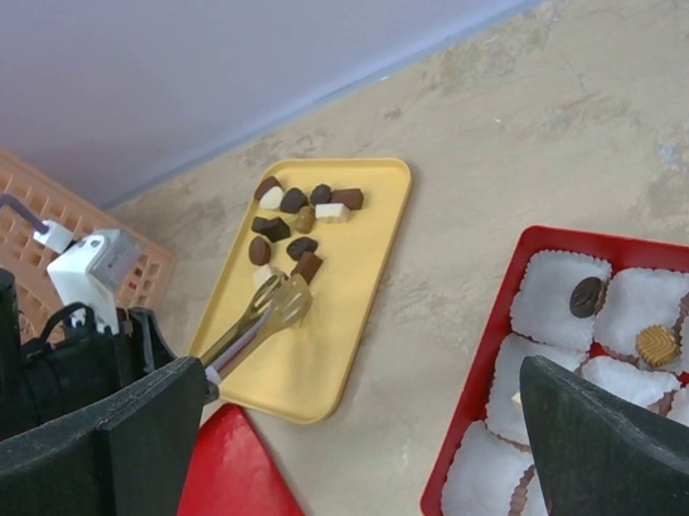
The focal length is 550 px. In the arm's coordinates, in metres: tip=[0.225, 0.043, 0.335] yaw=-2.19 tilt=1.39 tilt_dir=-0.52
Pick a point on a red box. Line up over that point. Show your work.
Red box: pixel (629, 252)
Where the gripper would land: (568, 505)
Gap right in the image ≈ 0.081 m
Gap up in the image ≈ 0.183 m
Image right, in the arm's axes = (cos(yaw), sin(yaw)) = (cos(-2.19), sin(-2.19)) = (-0.580, -0.814)
Image up, in the arm's axes = (-sin(yaw), cos(yaw)) = (0.814, -0.580)
Move = gap right · image right + gap up · image up = 0.081 · (-0.580, -0.814) + 0.183 · (0.814, -0.580) = (0.102, -0.172) m
New position = tip + move = (0.225, 0.043) + (0.102, -0.172) = (0.327, -0.129) m
Length of the move = √(0.102² + (-0.172)²) = 0.200 m
Lined up already (within 0.02 m)? 0.200 ≥ 0.02, so no
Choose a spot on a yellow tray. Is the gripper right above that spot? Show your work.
Yellow tray: pixel (287, 383)
Where the gripper would land: (568, 505)
Gap right in the image ≈ -0.261 m
Gap up in the image ≈ 0.138 m
Image right, in the arm's axes = (cos(yaw), sin(yaw)) = (cos(-2.19), sin(-2.19)) = (-0.580, -0.814)
Image up, in the arm's axes = (-sin(yaw), cos(yaw)) = (0.814, -0.580)
Move = gap right · image right + gap up · image up = -0.261 · (-0.580, -0.814) + 0.138 · (0.814, -0.580) = (0.264, 0.132) m
New position = tip + move = (0.225, 0.043) + (0.264, 0.132) = (0.489, 0.175) m
Length of the move = √(0.264² + 0.132²) = 0.295 m
Lined up (within 0.02 m)? 0.295 ≥ 0.02, so no
